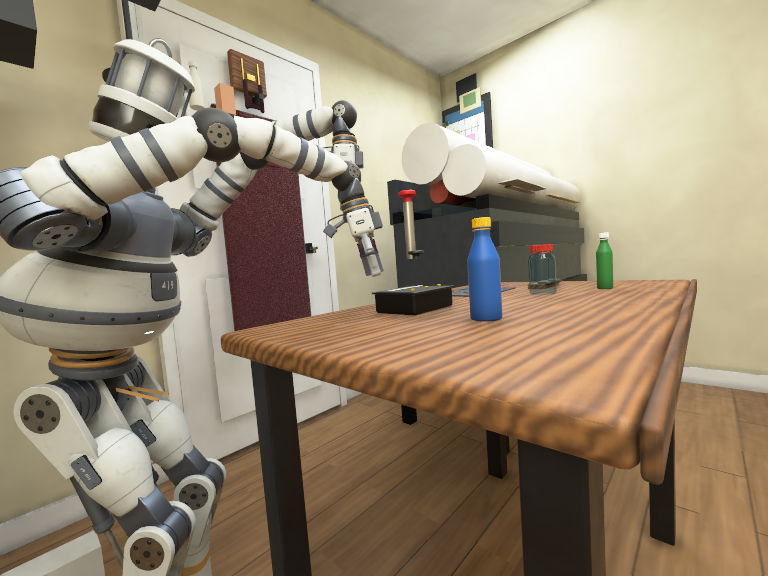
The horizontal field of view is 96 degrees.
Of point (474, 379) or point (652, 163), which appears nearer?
point (474, 379)

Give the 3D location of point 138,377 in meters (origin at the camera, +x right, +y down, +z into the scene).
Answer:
(-0.598, 0.218, 0.843)

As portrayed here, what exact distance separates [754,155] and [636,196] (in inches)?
22.02

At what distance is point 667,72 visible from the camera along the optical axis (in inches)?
85.16

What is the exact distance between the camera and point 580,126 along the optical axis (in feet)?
8.24

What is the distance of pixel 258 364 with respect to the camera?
2.200ft

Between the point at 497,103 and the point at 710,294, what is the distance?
2.06 meters

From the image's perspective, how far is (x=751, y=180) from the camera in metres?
1.97

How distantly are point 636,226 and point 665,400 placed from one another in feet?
8.62

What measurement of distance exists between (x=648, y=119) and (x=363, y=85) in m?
1.93

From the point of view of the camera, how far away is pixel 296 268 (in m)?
1.89

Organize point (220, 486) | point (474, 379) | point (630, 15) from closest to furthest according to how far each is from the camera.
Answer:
1. point (474, 379)
2. point (220, 486)
3. point (630, 15)

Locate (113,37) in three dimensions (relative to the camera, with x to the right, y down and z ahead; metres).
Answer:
(-1.140, -1.055, 1.457)

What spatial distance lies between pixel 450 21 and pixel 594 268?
6.789 feet

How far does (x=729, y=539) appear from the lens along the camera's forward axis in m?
1.05

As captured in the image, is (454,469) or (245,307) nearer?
(454,469)

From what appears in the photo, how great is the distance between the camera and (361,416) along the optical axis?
209.0cm

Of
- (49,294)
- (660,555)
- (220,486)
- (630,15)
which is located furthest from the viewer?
(630,15)

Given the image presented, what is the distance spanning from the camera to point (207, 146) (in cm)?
58.8

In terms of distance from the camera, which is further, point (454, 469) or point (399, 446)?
point (399, 446)

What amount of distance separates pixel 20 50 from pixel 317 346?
4.375 ft

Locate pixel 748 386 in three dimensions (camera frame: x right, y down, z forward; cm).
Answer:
(215.9, 58.3, 204.8)

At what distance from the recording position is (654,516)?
41.96 inches
